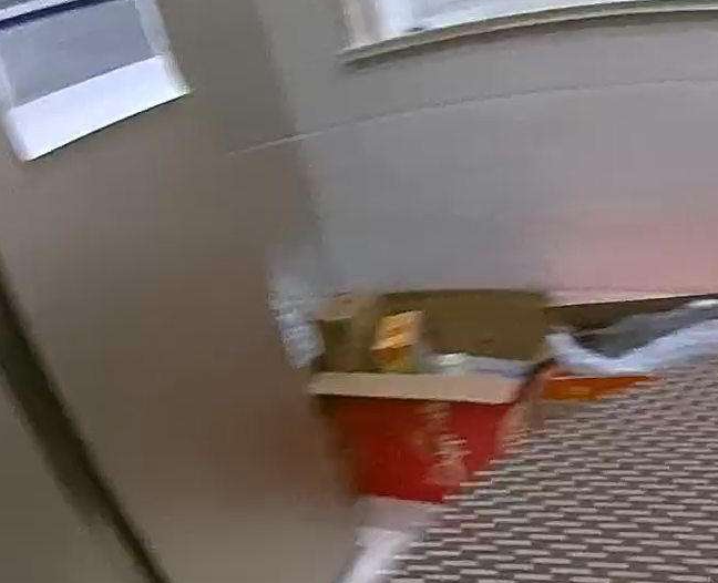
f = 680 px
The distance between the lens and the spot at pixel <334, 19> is 1.31 m.
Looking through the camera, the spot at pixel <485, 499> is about 0.34 m away.
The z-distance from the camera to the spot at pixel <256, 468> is 1.10 m.
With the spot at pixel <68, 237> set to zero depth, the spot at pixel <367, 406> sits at 0.52 m.
